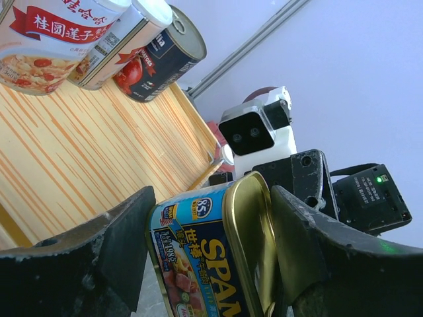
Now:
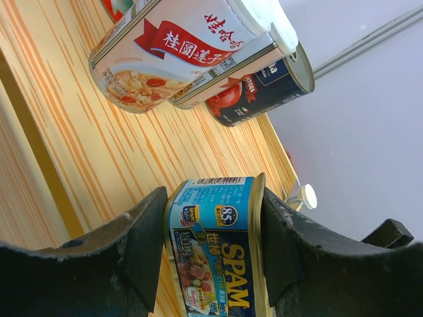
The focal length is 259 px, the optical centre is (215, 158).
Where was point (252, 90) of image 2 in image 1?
[150, 64]
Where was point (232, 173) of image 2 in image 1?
[150, 142]
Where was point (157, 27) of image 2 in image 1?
[25, 12]
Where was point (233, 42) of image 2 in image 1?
[96, 19]
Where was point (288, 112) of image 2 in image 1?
[225, 91]
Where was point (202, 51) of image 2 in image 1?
[72, 29]
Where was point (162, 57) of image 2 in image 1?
[38, 39]
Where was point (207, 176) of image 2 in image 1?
[121, 144]
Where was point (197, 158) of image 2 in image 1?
[109, 130]
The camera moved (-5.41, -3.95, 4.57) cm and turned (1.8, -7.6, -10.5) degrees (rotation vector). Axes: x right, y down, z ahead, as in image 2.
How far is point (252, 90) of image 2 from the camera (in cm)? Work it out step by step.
In image 1: (150, 64)
Lens distortion: small
Without the rotation = (150, 64) rotated by (-1.8, 7.6, 10.5) degrees = (203, 68)
Disparity in x = 203 − 252 = -49 px
Pixels from centre = 203 − 215 = -12 px
Depth = (focal length × move right − pixels from centre × move ahead) ÷ disparity = (259 × (-5.41) − (-12) × 4.57) ÷ (-49) = (-1401.19 − (-54.84)) ÷ (-49) = -1346.35 ÷ (-49) = 27.5 cm
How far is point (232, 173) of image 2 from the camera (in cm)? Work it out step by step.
In image 1: (150, 142)
Lens distortion: small
Without the rotation = (150, 142) rotated by (-1.8, 7.6, 10.5) degrees = (189, 142)
Disparity in x = 189 − 232 = -43 px
Pixels from centre = 189 − 215 = -26 px
Depth = (focal length × move right − pixels from centre × move ahead) ÷ disparity = (259 × (-5.41) − (-26) × 4.57) ÷ (-43) = (-1401.19 − (-118.82)) ÷ (-43) = -1282.37 ÷ (-43) = 29.8 cm
